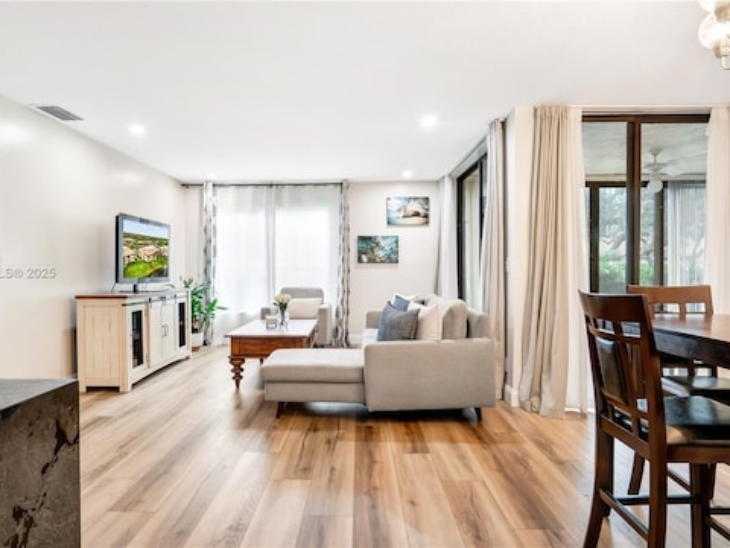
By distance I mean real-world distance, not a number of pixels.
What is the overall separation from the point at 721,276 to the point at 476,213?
237 centimetres

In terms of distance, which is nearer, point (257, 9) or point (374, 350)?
point (257, 9)

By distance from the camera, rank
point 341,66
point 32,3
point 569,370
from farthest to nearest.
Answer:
point 569,370 → point 341,66 → point 32,3

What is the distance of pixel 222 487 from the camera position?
221 centimetres

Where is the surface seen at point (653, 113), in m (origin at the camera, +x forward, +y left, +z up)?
(3.64, -2.33, 1.30)

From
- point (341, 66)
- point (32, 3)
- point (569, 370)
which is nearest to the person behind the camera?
point (32, 3)

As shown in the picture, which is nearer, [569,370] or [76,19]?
[76,19]

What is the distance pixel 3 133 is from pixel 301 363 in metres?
2.86

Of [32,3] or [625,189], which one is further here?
[625,189]

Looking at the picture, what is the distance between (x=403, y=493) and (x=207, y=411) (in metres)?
1.88

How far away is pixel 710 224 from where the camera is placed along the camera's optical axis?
11.8ft

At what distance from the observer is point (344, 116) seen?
145 inches

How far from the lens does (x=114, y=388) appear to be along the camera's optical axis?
4001 mm

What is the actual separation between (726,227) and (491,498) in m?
3.02

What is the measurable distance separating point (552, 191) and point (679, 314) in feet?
4.92

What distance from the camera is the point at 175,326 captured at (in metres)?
5.05

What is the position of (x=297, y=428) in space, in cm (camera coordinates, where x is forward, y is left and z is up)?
(308, 49, -110)

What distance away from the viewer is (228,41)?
2449mm

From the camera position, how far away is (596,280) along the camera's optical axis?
3809mm

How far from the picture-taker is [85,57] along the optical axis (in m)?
2.57

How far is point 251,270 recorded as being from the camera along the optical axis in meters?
6.50

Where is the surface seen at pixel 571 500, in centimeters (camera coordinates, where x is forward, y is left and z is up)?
(216, -100, -110)

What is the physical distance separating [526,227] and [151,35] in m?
2.92
